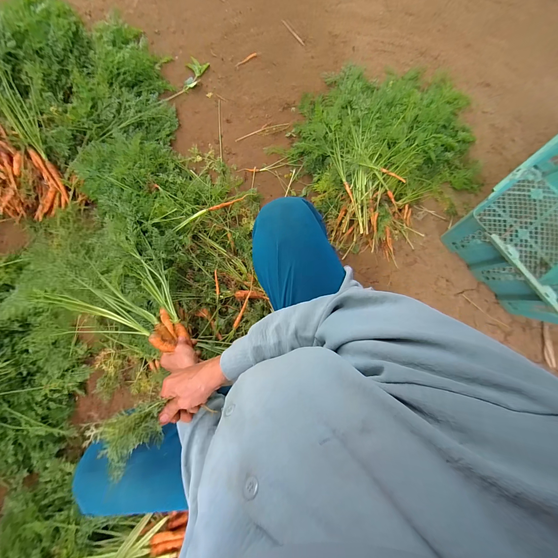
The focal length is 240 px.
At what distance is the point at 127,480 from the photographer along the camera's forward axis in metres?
0.374

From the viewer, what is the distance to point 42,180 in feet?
2.459

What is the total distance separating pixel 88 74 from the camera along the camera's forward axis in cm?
76.5

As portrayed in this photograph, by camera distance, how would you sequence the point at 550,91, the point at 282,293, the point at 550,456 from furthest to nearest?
the point at 550,91, the point at 282,293, the point at 550,456

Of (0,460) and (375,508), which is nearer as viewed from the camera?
(375,508)

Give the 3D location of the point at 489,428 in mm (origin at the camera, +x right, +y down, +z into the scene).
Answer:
(100, 71, 116)

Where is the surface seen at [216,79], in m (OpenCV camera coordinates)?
(-0.223, -0.713, 0.866)

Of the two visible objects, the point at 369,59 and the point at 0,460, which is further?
the point at 369,59

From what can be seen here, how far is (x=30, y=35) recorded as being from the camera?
2.318 feet

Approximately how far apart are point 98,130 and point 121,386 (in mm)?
804

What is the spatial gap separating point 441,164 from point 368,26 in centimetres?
57.7

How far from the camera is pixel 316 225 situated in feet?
1.408

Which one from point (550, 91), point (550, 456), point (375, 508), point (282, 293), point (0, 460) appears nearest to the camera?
point (550, 456)

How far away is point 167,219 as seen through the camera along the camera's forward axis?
2.198 ft

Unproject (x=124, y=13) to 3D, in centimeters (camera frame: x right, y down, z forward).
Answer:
(-56.6, -97.4, 89.0)

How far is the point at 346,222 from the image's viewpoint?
753 millimetres

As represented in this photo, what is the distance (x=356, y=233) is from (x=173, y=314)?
0.579m

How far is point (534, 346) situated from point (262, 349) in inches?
34.49

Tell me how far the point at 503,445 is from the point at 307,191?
2.558 ft

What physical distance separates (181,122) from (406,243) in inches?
34.27

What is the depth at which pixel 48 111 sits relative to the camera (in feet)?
2.325

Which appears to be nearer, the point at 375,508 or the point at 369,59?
the point at 375,508

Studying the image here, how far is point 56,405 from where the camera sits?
0.711 meters
